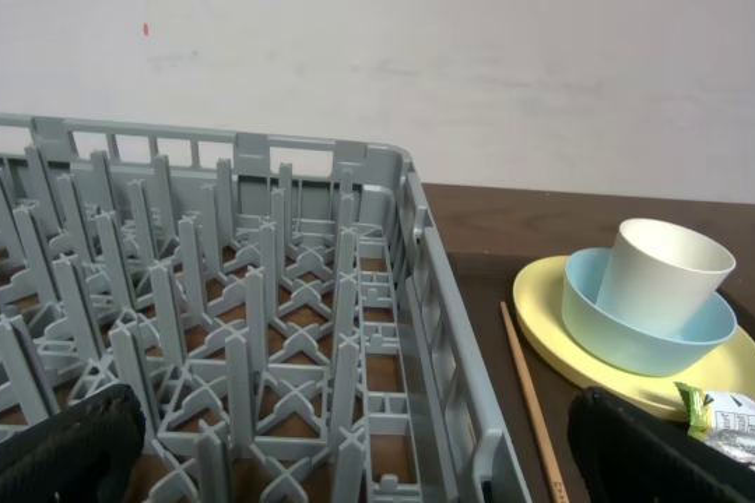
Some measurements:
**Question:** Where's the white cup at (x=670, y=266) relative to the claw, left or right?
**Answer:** Right.

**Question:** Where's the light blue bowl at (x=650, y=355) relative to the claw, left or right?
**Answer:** Right.

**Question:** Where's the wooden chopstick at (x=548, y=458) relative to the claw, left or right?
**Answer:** Right.

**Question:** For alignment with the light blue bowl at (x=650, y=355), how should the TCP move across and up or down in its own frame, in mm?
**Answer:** 212mm right, 134mm down.

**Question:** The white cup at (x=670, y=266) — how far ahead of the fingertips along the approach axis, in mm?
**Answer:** 199mm.

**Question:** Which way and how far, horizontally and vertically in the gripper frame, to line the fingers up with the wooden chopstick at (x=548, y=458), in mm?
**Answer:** 119mm right, 157mm down.

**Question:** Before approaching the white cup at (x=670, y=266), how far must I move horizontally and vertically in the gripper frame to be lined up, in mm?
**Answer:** 217mm right, 71mm down.

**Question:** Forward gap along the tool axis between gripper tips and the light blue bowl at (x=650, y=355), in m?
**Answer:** 0.183m.

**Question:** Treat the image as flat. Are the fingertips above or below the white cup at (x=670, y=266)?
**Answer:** Below.

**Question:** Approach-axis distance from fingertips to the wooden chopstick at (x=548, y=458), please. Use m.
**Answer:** 0.117m.

